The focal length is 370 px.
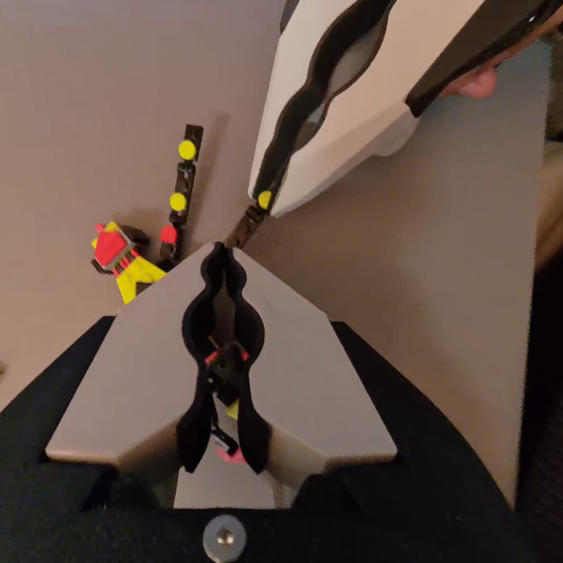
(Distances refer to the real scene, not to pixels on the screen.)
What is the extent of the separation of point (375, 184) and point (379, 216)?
0.062 feet

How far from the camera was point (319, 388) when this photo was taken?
0.079 meters

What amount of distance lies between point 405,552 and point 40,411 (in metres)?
0.066

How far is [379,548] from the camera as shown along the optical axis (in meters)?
0.051

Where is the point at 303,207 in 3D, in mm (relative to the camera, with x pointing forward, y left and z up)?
(207, -10, 41)

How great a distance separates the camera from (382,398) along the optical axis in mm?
78

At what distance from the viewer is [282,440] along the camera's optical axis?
0.068 metres

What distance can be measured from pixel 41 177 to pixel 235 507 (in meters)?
0.198

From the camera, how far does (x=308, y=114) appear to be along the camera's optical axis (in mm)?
159

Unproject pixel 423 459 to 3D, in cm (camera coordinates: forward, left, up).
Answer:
(6.8, -2.4, -3.1)

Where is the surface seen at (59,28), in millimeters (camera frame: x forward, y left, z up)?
(193, 125, 142)

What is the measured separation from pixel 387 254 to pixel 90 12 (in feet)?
0.709

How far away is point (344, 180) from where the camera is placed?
21.4cm

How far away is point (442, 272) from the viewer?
21.8cm

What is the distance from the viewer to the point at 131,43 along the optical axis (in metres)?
0.200

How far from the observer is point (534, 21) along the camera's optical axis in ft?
0.392
